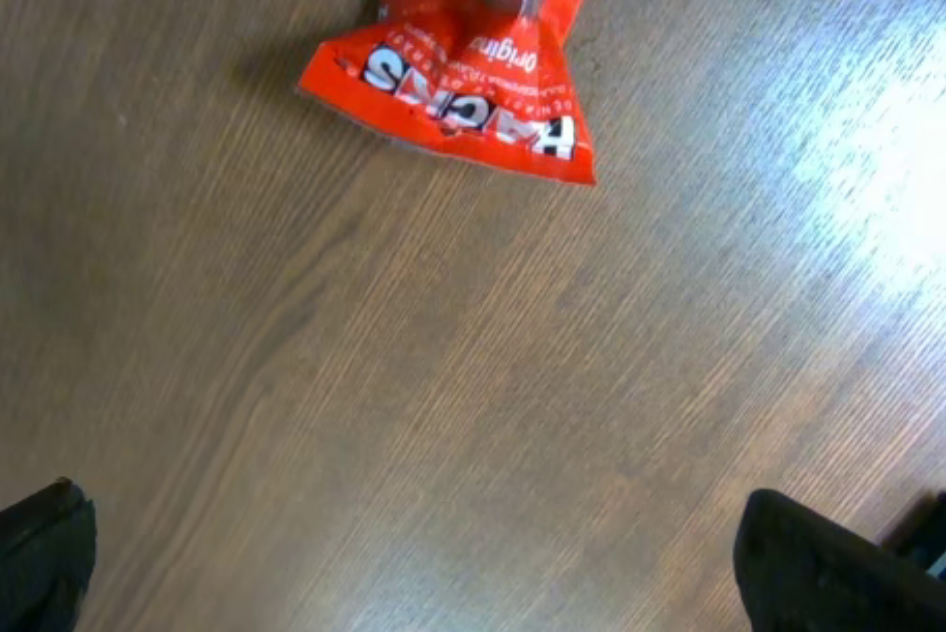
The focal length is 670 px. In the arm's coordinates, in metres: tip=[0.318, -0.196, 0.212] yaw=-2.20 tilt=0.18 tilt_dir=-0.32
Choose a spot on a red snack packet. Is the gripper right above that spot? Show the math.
Red snack packet: at (448, 77)
Spot straight below the gripper: (441, 229)
Error right in the picture ≈ 0.002 m
Error up in the picture ≈ 0.066 m
Picture right, in the arm's axes = (cos(yaw), sin(yaw)) = (cos(-2.20), sin(-2.20)) = (-0.589, -0.808)
Picture up, in the arm's axes = (-sin(yaw), cos(yaw)) = (0.808, -0.589)
Move = error right * picture right + error up * picture up = 0.002 * (-0.589, -0.808) + 0.066 * (0.808, -0.589) = (0.052, -0.040) m
Target = tip + move = (0.318, -0.196) + (0.052, -0.040) = (0.370, -0.236) m
Distance to move = sqrt(0.052^2 + (-0.040)^2) = 0.066 m
Lined up (within 0.02 m)? 0.066 >= 0.02, so no
